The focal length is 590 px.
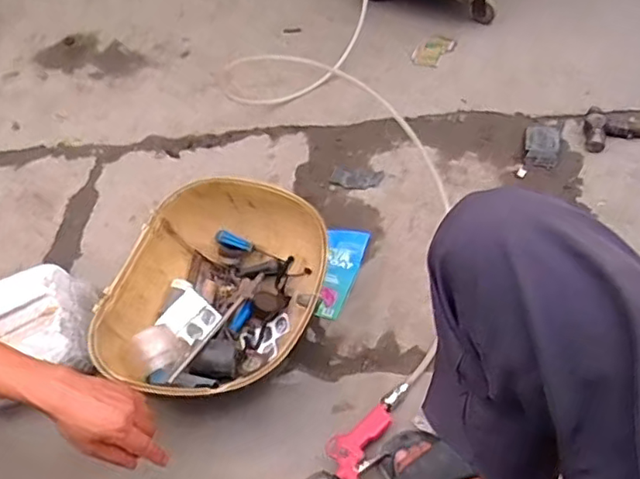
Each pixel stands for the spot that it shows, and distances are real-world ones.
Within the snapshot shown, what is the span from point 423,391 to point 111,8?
4.947ft

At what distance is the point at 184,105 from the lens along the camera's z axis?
150.2cm

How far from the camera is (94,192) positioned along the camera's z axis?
1.34 meters

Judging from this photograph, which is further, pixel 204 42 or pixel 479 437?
pixel 204 42

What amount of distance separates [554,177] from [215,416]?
80.5 cm

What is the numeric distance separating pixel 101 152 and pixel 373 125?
640 millimetres

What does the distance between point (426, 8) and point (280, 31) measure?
405 millimetres

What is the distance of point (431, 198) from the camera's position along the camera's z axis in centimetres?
118.5

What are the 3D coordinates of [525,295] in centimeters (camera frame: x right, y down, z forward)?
(15.7, 4.3, 44.1)

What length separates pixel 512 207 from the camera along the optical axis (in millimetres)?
457

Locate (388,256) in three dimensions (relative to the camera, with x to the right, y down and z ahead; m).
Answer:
(0.132, 0.033, 1.118)

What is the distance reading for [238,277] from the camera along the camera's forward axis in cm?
109.2

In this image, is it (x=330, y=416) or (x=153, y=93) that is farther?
(x=153, y=93)

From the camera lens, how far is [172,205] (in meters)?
1.06

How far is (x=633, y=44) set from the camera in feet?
4.34

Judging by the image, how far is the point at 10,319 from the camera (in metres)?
0.99

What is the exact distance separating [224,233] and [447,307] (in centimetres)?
67.6

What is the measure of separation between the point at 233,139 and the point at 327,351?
0.61 m

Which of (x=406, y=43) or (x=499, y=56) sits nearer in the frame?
(x=499, y=56)

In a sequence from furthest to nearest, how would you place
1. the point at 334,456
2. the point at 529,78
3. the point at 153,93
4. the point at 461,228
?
the point at 153,93 > the point at 529,78 > the point at 334,456 > the point at 461,228

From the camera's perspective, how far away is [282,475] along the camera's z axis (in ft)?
2.88

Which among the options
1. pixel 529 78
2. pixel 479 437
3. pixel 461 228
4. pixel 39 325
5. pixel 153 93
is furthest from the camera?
pixel 153 93

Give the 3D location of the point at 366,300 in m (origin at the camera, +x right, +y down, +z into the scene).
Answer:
(0.085, 0.110, 1.071)
